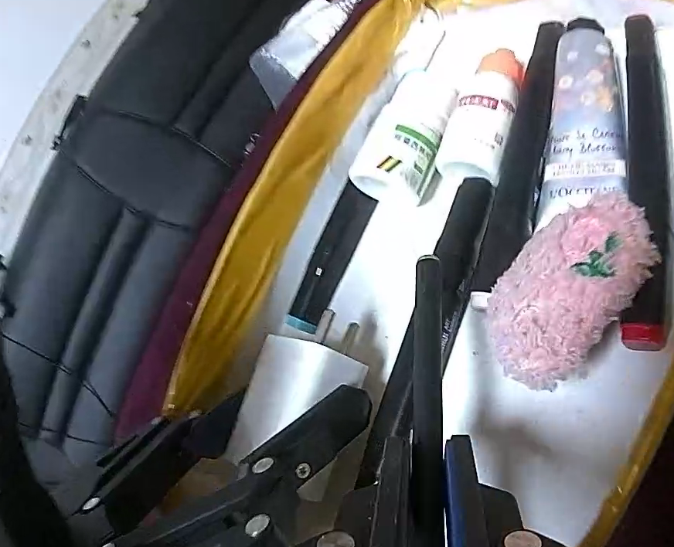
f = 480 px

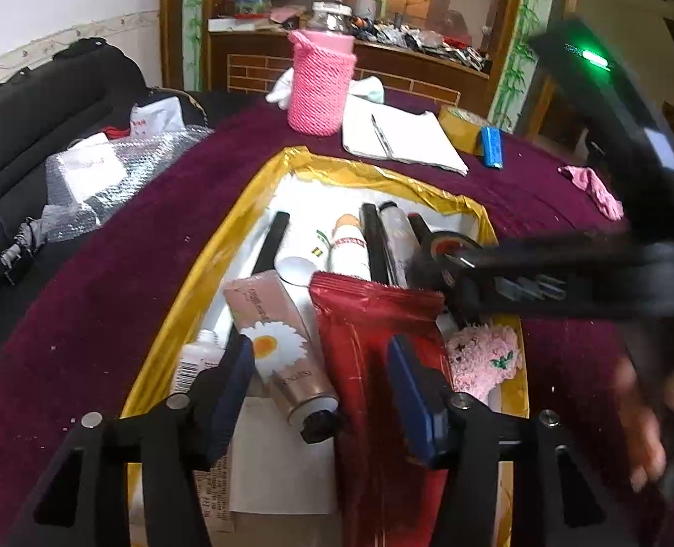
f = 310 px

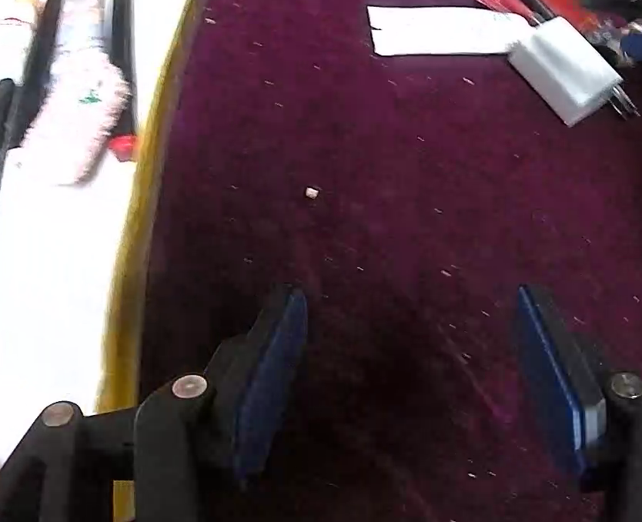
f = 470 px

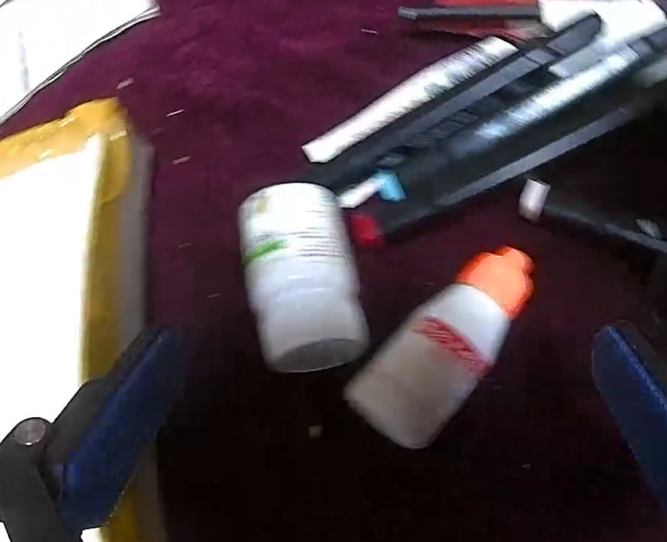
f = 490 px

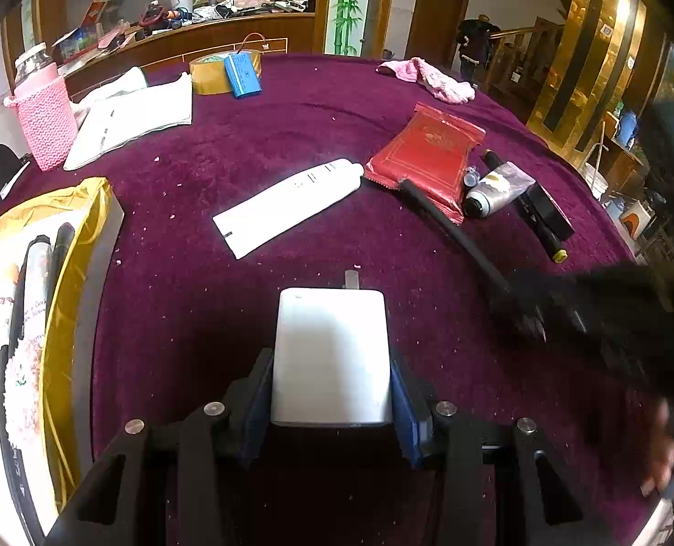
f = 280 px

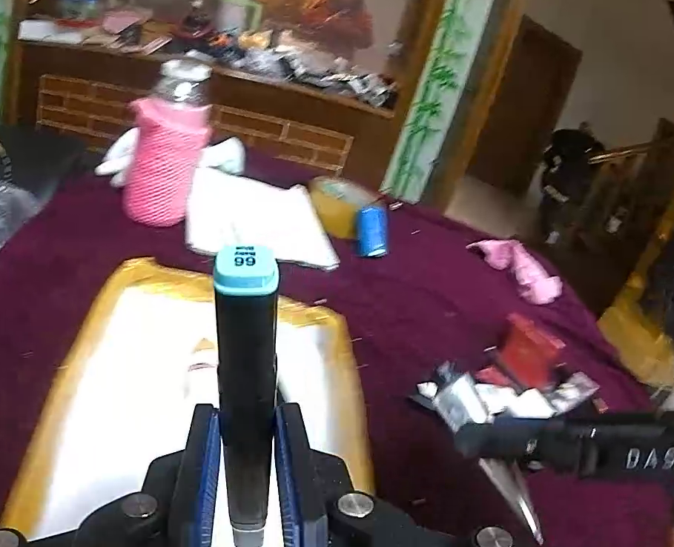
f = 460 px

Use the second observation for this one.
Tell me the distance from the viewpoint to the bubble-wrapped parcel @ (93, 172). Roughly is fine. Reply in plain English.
That's 64 cm.
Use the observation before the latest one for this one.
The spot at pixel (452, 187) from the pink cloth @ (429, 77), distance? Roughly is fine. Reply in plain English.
Straight line: 34 cm.
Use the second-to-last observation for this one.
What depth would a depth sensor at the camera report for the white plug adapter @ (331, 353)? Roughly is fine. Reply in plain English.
I'd say 10 cm.
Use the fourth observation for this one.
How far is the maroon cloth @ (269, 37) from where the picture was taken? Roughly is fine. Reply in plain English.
That's 25 cm.
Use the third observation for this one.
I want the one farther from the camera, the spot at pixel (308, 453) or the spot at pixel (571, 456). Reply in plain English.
The spot at pixel (308, 453).
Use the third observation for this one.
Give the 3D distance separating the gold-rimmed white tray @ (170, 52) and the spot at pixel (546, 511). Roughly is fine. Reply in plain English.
About 24 cm.
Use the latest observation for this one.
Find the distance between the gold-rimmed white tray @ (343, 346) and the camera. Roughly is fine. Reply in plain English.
36 cm from the camera.
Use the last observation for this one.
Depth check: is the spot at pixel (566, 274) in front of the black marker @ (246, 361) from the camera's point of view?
no
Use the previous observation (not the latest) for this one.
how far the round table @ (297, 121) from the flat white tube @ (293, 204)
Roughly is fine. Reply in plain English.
About 14 cm apart.
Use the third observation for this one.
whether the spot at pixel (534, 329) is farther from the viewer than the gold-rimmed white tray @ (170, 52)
no
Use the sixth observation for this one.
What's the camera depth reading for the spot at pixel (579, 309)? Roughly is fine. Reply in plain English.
Around 78 cm.
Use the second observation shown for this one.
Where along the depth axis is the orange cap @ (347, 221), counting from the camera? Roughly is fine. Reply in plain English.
It's 23 cm away.
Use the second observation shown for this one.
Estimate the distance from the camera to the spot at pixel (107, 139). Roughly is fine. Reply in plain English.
Somewhere near 70 cm.
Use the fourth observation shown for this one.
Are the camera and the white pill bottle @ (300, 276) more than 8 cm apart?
yes
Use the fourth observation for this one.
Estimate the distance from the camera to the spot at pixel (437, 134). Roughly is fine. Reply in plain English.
Around 17 cm.
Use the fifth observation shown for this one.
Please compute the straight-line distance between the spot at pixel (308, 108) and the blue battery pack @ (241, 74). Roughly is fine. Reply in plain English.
They're about 11 cm apart.
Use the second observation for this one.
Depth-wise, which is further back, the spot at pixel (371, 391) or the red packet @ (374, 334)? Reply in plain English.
Looks like the red packet @ (374, 334).
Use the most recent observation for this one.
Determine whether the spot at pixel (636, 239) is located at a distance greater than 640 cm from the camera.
no
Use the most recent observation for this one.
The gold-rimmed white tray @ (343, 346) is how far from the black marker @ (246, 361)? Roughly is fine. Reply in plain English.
I get 26 cm.
